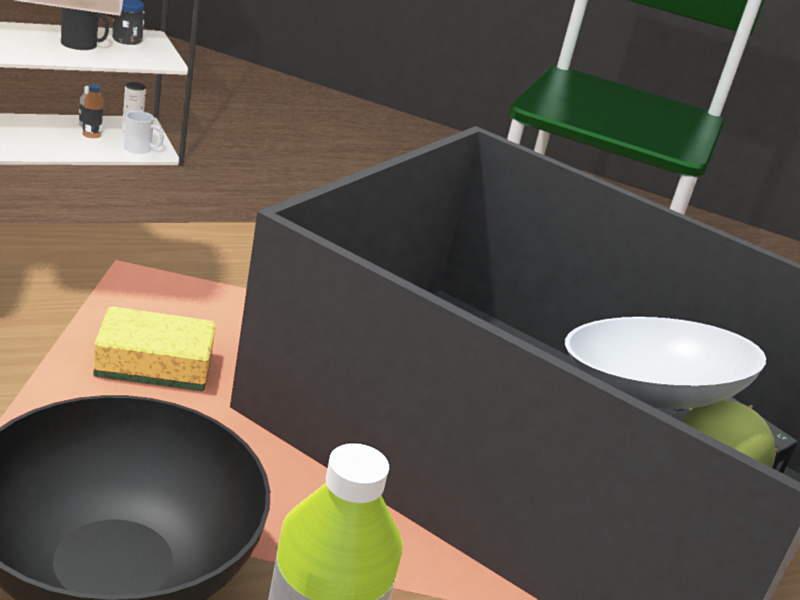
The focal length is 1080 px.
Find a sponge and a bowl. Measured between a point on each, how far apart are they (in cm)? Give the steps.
Sponge: pixel (154, 349), depth ≈ 82.7 cm
Bowl: pixel (666, 360), depth ≈ 77.8 cm
Difference across the image ≈ 37.9 cm
Depth difference = 82.7 − 77.8 = 4.9 cm
Straight-line distance = √(difference across the image² + depth difference²) = √(37.9² + 4.9²) = 38.2 cm
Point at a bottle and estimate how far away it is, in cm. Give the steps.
Position in the image: (341, 535)
Edges: (283, 522), (394, 522)
Size in pixels = 394 − 283 = 111 px
Physical size ≈ 5.8 cm
Distance = focal length × physical size / size in pixels = 1080 × 5.8 / 111 = 56.4 cm
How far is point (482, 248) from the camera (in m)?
1.01
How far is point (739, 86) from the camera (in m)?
3.10
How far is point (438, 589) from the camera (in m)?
0.71
